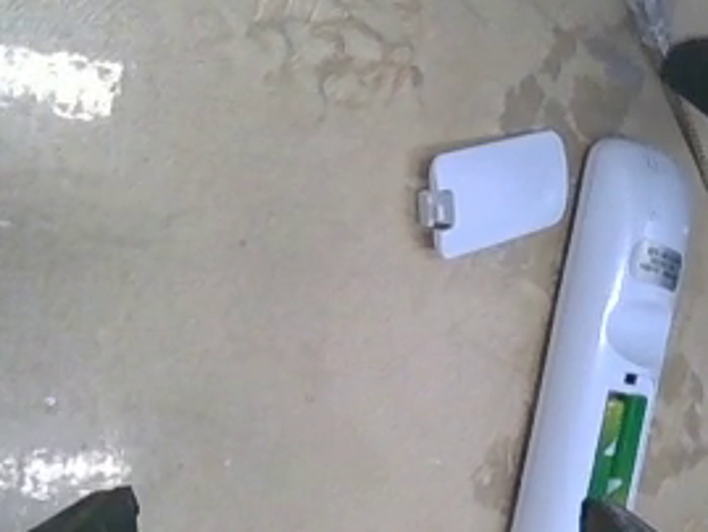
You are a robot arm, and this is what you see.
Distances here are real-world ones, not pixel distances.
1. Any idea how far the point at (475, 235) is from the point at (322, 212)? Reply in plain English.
Approximately 1.8in.
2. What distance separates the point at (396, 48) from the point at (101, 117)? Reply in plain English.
Around 3.2in, point to point.
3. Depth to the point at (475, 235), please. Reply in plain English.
It's about 10.6in away.
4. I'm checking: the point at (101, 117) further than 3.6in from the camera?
yes
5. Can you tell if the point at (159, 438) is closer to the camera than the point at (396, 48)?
yes
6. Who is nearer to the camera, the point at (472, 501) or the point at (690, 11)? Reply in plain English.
The point at (472, 501) sits closer.
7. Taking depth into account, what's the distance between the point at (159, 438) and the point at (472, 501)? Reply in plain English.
Just about 4.3in.
